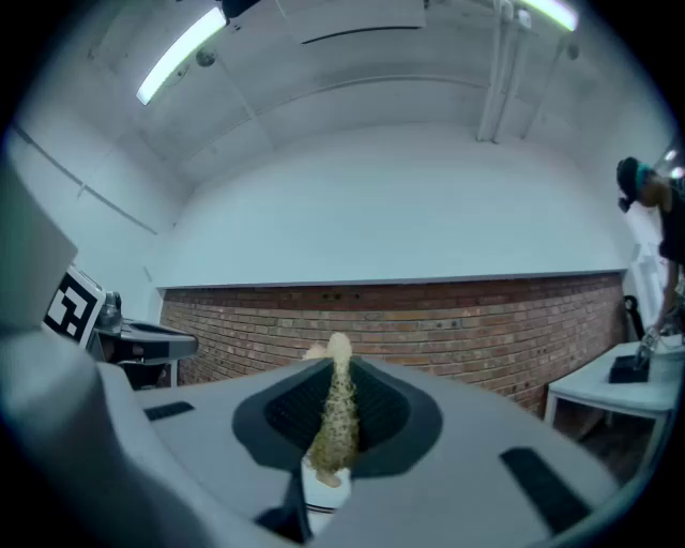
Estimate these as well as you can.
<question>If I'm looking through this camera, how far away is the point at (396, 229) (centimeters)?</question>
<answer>About 84.4 cm</answer>
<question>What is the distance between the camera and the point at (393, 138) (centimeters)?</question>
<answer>About 112.5 cm</answer>
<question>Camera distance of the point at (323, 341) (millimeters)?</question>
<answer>About 869 mm</answer>
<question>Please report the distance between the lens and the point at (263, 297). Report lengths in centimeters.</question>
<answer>About 105.3 cm</answer>
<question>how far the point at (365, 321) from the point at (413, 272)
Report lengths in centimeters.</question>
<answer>About 36.4 cm</answer>
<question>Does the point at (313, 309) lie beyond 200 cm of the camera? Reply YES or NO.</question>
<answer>NO</answer>
